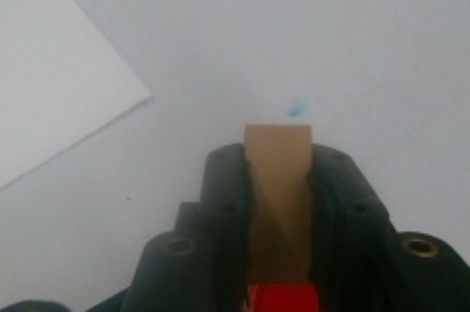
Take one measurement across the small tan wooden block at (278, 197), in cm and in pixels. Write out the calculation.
Actual size ≈ 3.6 cm
Edge pixels: (278, 126), (278, 281)
Size in pixels = 281 - 126 = 155 px
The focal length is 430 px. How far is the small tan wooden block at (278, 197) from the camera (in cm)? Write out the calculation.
Distance from the camera = focal length * actual size / size in pixels = 430 * 3.6 / 155 = 10.0 cm
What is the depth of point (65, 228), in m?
0.189
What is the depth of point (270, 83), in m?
0.234
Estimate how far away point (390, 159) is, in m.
0.228
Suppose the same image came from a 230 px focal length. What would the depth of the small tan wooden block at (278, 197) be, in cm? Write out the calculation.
Distance from the camera = focal length * actual size / size in pixels = 230 * 3.6 / 155 = 5.3 cm
